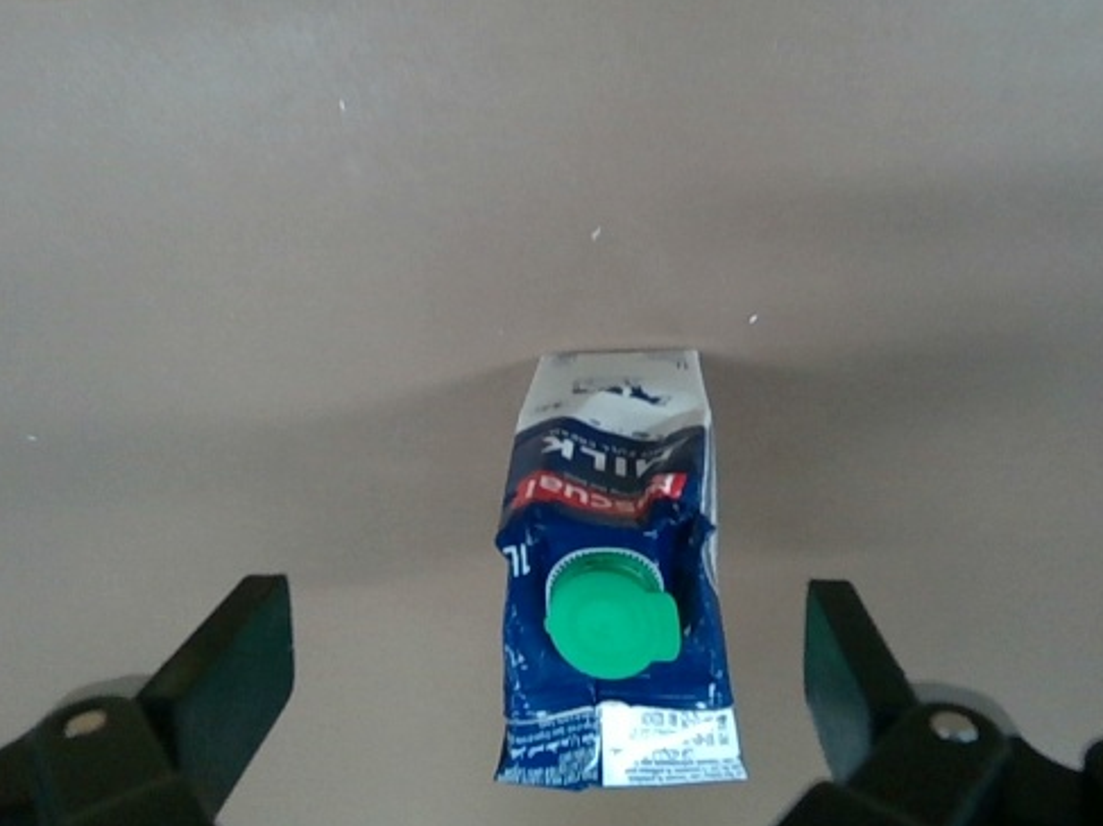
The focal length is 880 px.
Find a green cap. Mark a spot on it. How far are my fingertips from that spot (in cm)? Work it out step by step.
Where the fingertips would meet: at (547, 631), depth ≈ 16.4 cm
Green cap: at (612, 623), depth ≈ 22.6 cm
Forward = object depth - fingertip depth = 22.6 - 16.4 = 6.2 cm
Right of the fingertips ≈ 1.3 cm
Down from the fingertips ≈ 2.1 cm
Straight-line distance = sqrt(forward^2 + right^2 + down^2) = sqrt(6.2^2 + 1.3^2 + 2.1^2) = 6.7 cm
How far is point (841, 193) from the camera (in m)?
0.407
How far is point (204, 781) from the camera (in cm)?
12.4
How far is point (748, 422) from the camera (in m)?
0.429
